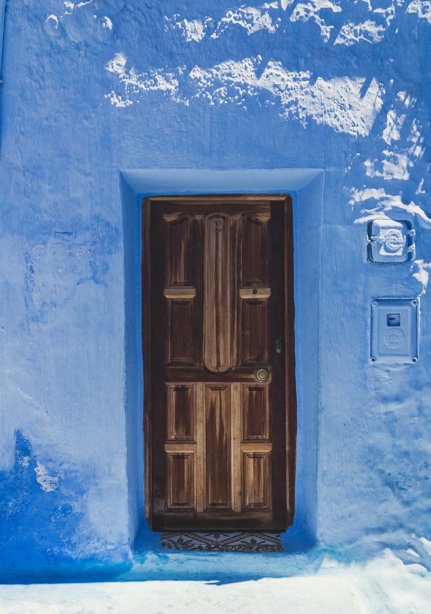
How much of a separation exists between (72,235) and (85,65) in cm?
91

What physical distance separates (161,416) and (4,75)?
6.98 feet

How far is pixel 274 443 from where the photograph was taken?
2768 mm

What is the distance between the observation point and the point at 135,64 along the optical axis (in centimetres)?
239

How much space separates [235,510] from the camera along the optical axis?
9.05 feet

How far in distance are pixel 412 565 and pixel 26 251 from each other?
270cm

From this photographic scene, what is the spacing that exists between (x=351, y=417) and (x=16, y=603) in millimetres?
1954

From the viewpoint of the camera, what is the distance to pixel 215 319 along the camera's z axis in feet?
9.02

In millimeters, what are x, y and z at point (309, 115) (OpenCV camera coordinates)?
(510, -1038, 2404)

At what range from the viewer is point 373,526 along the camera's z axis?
2.45 m

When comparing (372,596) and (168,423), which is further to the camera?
(168,423)

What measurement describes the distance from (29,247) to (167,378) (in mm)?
1101

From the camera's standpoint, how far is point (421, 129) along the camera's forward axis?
2443 mm

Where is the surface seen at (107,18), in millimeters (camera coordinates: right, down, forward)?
(-576, -1546, 2379)

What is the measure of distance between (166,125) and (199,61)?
38 cm

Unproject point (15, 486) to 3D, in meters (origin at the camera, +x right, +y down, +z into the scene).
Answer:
(-1.10, 0.98, 2.44)

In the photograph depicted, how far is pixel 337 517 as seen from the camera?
2453 mm

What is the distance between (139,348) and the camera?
8.86ft

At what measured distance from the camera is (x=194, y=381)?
9.02 feet

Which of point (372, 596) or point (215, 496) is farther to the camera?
point (215, 496)
